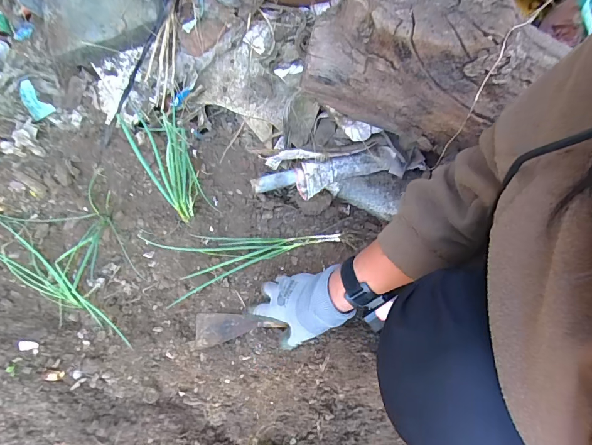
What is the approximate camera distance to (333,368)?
1.952ft

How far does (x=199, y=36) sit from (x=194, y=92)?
9.4cm

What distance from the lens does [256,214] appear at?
694 mm

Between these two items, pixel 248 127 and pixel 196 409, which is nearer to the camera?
pixel 196 409

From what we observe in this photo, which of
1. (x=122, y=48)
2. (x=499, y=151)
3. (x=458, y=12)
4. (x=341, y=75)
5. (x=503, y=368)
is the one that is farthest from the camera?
(x=122, y=48)

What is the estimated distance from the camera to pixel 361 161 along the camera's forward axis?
1.997ft

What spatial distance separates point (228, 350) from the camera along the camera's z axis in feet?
1.980

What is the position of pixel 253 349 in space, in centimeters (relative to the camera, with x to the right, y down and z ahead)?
(-6.9, 20.9, 59.6)

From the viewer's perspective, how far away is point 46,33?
707 millimetres

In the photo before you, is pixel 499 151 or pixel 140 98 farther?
pixel 140 98

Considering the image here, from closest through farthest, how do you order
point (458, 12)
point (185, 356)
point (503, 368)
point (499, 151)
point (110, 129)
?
point (503, 368)
point (499, 151)
point (458, 12)
point (185, 356)
point (110, 129)

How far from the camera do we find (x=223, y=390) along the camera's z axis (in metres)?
0.601

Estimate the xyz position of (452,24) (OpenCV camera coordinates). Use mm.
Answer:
(156, -198, 363)

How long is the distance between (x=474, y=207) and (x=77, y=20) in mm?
735

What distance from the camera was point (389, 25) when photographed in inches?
14.46

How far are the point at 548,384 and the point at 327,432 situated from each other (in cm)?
49.1

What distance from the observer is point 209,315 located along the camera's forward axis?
2.020ft

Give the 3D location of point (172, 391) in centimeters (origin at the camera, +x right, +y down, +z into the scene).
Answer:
(-20.6, 28.0, 60.3)

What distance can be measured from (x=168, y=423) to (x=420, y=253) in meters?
0.479

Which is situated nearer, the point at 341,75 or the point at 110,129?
the point at 341,75

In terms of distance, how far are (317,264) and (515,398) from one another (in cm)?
47.9

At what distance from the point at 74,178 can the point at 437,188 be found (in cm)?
66.3

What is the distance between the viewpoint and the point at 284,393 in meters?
0.607
